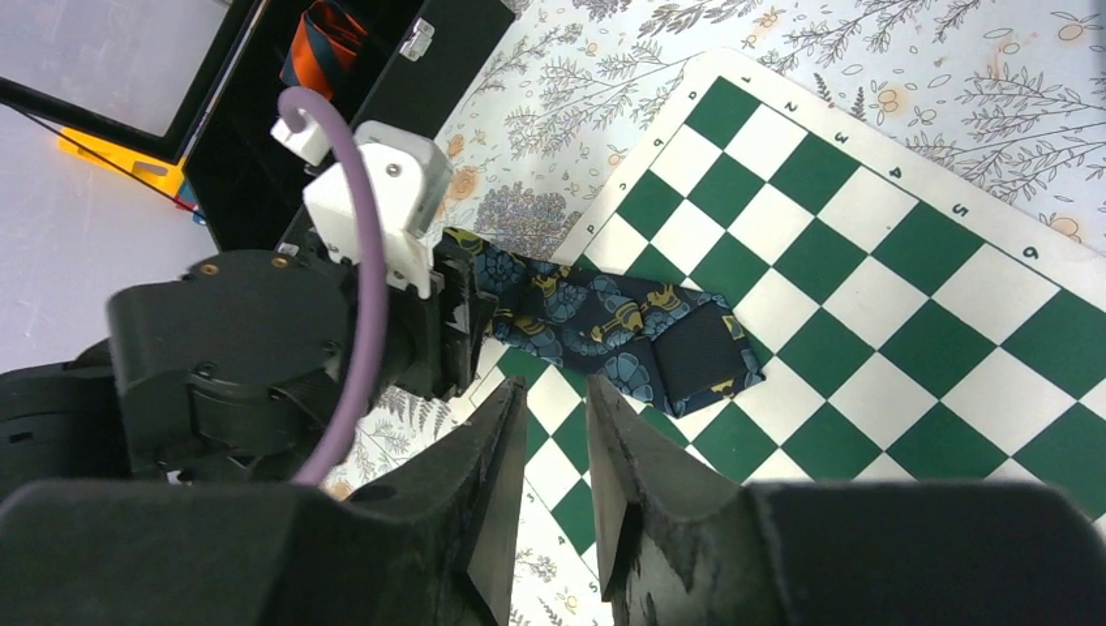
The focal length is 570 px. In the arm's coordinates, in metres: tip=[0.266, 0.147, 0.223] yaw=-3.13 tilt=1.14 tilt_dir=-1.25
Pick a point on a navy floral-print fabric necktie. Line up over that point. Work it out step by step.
Navy floral-print fabric necktie: pixel (651, 333)
Spot straight below the gripper: (766, 404)
Offset right in the picture ≈ -0.066 m
Offset up in the picture ≈ 0.047 m
Picture right, in the arm's axes = (cos(yaw), sin(yaw)) = (cos(-3.13), sin(-3.13)) = (-1.000, -0.012)
Picture up, in the arm's axes = (-sin(yaw), cos(yaw)) = (0.012, -1.000)
Move = offset right * picture right + offset up * picture up = -0.066 * (-1.000, -0.012) + 0.047 * (0.012, -1.000) = (0.067, -0.046) m
Target = tip + move = (0.266, 0.147) + (0.067, -0.046) = (0.333, 0.101) m
Distance to move = sqrt(0.067^2 + (-0.046)^2) = 0.081 m
Lined up to begin with (within 0.02 m)? 0.081 >= 0.02, so no
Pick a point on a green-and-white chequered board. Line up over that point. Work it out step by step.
Green-and-white chequered board: pixel (920, 303)
Spot straight below the gripper: (766, 404)
Offset right in the picture ≈ 0.082 m
Offset up in the picture ≈ 0.050 m
Picture right, in the arm's axes = (cos(yaw), sin(yaw)) = (cos(-3.13), sin(-3.13)) = (-1.000, -0.012)
Picture up, in the arm's axes = (-sin(yaw), cos(yaw)) = (0.012, -1.000)
Move = offset right * picture right + offset up * picture up = 0.082 * (-1.000, -0.012) + 0.050 * (0.012, -1.000) = (-0.081, -0.051) m
Target = tip + move = (0.266, 0.147) + (-0.081, -0.051) = (0.185, 0.096) m
Distance to move = sqrt((-0.081)^2 + (-0.051)^2) = 0.096 m
Lined up to begin with (within 0.02 m)? 0.096 >= 0.02, so no
